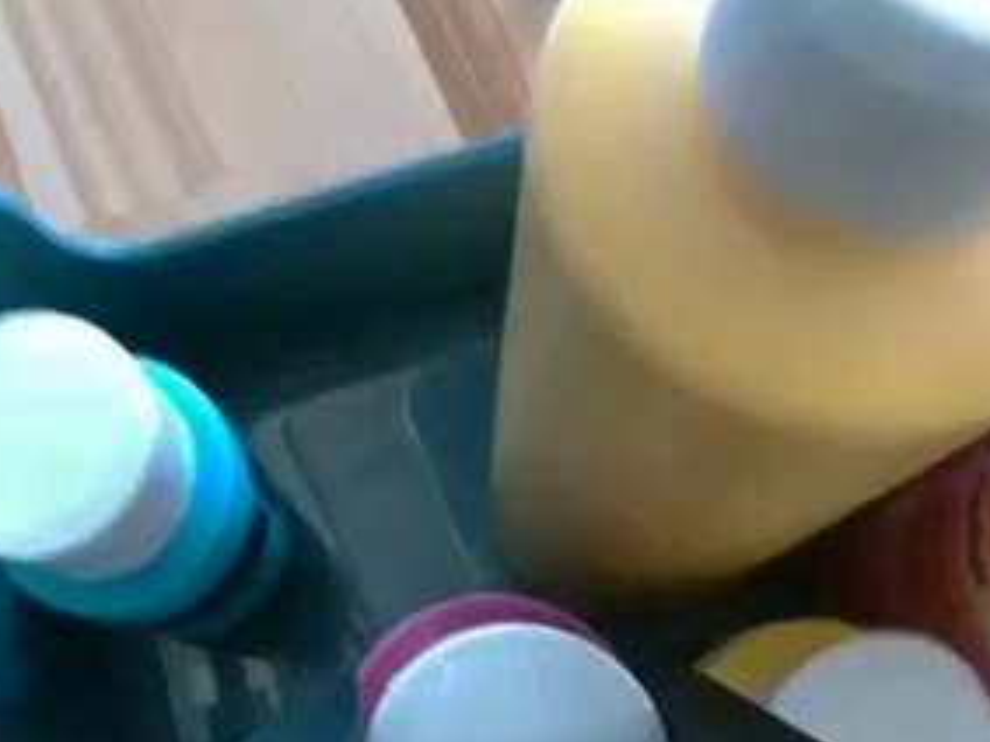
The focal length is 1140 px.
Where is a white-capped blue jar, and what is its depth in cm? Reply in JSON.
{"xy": [78, 449], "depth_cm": 12.1}
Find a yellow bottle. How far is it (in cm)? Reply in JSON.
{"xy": [862, 152], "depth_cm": 6.8}
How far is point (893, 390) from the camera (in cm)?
8.0
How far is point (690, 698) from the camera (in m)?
0.096
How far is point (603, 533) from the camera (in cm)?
13.9
